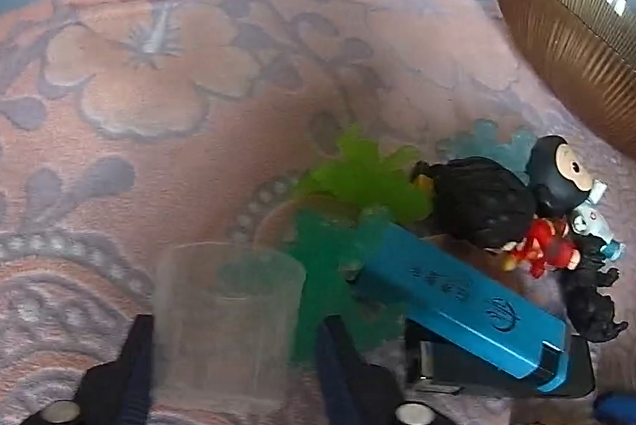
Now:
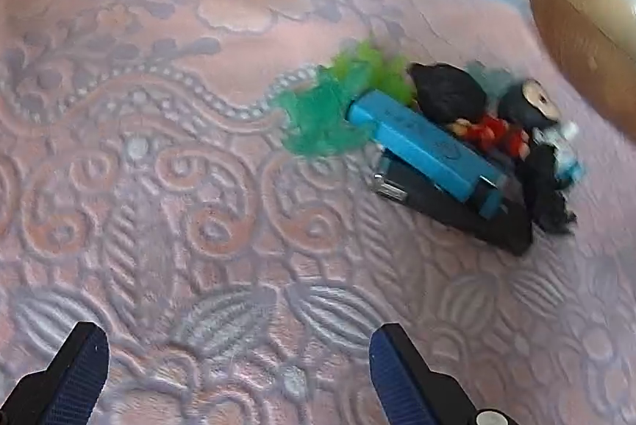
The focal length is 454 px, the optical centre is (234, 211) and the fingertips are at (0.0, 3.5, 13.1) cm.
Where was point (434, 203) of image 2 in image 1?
[488, 386]
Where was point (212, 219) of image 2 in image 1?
out of view
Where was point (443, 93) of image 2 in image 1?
[489, 217]
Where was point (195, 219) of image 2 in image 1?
out of view
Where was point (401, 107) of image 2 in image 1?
[424, 244]
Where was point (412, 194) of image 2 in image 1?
[464, 386]
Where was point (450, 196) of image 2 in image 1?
[507, 375]
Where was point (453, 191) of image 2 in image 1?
[511, 371]
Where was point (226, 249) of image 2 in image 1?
out of view
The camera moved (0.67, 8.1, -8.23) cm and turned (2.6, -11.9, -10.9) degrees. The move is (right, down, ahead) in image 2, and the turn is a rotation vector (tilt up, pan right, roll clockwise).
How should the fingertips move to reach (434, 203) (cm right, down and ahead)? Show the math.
Match in image 1: (488, 386)
Lens distortion: too large to triangulate
Depth ~ 18.0 cm
Right of the camera ~ 8.5 cm
Down from the camera ~ -0.3 cm
From the fingertips = (right, down, depth) - fingertips = (8.5, -0.3, 18.0) - (0.0, 3.5, 13.1) = (8.5, -3.8, 4.9) cm
Would closing now pinch that exact spot? no
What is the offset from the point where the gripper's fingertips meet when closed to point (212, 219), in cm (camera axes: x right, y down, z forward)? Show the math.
Match in image 1: out of view, so can't triangulate
Depth ~ 17.6 cm
Right of the camera = (x - centre x) * depth / focal length = (212 - 234) * 17.6 / 454 = -0.9 cm
Down from the camera = (y - centre y) * depth / focal length = (219 - 211) * 17.6 / 454 = 0.3 cm
From the fingertips = (right, down, depth) - fingertips = (-0.9, 0.3, 17.6) - (0.0, 3.5, 13.1) = (-0.9, -3.2, 4.5) cm
Would closing now pinch that exact spot? no
